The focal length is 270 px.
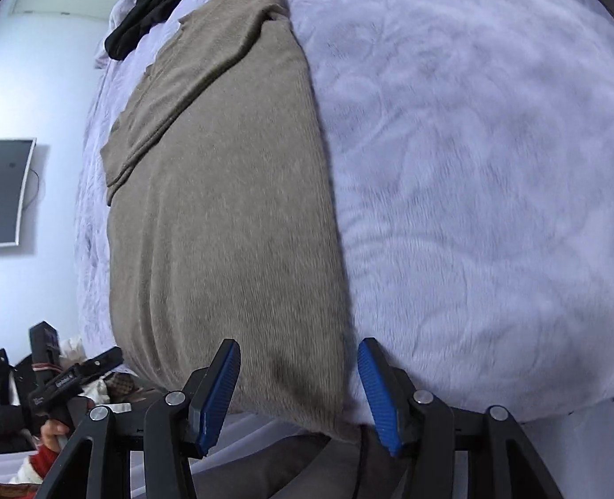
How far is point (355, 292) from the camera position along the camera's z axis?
11.5 centimetres

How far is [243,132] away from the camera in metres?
0.164

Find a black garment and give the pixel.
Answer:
(144, 14)

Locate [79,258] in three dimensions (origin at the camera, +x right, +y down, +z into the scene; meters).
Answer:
(-0.662, 0.007, 0.591)

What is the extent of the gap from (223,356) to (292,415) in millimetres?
56

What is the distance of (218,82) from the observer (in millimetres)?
198

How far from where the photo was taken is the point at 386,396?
74 millimetres

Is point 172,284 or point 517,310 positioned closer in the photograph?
point 517,310

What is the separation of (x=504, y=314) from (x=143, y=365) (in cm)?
31.9

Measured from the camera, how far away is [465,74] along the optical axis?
9.0 cm

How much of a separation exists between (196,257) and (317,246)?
0.102 metres

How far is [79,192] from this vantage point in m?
0.638

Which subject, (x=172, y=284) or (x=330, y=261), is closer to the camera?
(x=330, y=261)

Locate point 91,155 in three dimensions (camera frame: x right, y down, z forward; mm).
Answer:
(-629, -300, 585)

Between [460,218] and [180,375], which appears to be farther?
[180,375]

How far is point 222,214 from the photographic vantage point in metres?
0.169

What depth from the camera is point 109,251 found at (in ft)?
1.112

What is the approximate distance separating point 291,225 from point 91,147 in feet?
2.856
